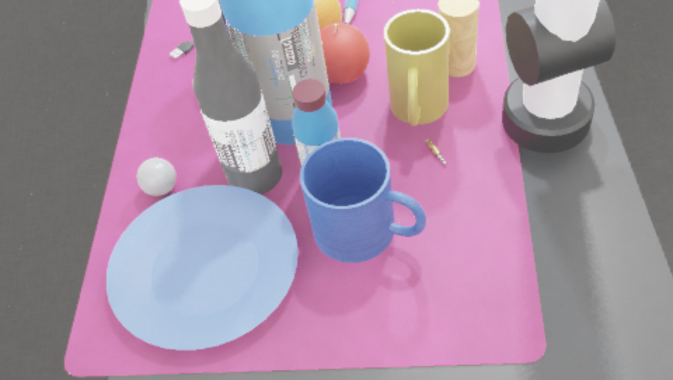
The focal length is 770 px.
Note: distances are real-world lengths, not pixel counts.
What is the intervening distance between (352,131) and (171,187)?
0.667 ft

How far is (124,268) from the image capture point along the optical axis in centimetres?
75.9

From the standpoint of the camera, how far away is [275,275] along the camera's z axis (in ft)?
2.41

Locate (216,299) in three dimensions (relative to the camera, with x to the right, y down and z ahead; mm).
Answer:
(-114, 104, 735)

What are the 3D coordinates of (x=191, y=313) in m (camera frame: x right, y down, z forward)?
(-0.137, 0.117, 0.729)

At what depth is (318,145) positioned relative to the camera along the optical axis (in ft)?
2.43

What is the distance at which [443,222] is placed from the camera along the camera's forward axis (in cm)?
76.4

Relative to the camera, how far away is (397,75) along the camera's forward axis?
0.80 meters

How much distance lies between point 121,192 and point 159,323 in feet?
0.59

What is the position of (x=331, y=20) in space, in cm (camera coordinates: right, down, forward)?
(-0.5, -19.4, 89.5)

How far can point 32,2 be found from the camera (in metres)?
2.28

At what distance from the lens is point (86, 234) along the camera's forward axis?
5.724 feet

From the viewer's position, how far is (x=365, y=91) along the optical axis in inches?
34.84

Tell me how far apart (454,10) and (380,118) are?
0.14m

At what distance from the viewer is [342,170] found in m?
0.76
